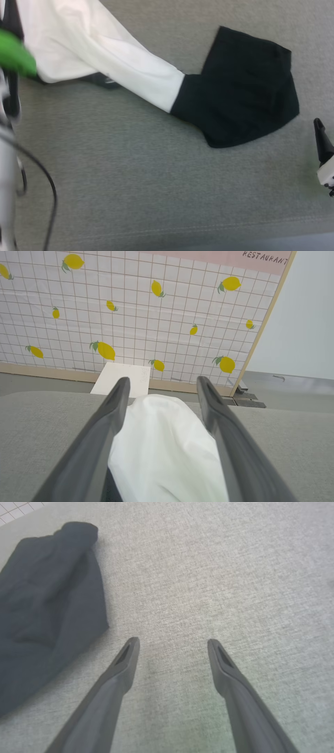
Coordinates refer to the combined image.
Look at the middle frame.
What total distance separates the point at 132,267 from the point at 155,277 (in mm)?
89

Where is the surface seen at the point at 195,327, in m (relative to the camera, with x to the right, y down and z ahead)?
(0.121, -0.214, 0.732)

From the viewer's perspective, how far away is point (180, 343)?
0.773 m

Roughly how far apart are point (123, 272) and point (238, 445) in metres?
0.695

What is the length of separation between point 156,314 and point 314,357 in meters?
1.053

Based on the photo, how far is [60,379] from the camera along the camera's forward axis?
2.789 ft

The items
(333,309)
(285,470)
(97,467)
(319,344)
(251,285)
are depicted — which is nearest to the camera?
(97,467)

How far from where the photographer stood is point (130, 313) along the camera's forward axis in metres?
0.684

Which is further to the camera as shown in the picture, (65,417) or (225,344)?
(225,344)

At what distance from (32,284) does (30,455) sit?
0.684 metres

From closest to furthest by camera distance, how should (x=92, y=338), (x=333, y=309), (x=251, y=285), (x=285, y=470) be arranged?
(x=285, y=470) < (x=251, y=285) < (x=92, y=338) < (x=333, y=309)

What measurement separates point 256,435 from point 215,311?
545mm

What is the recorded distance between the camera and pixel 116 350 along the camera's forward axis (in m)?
0.777

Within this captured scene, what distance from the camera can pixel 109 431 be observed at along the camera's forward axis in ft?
0.246

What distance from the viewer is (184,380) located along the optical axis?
2.937ft

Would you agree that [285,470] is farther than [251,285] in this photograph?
No

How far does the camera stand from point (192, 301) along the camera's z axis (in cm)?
67.4

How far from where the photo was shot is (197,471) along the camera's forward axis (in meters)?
0.193

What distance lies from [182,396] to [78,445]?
33.74 inches

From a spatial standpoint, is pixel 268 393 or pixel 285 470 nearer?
pixel 285 470

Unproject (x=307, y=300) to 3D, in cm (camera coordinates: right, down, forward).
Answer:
(71.1, -38.6, 85.9)

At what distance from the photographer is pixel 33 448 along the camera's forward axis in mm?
218

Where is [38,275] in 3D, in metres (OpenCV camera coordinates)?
(-0.479, -0.379, 0.578)
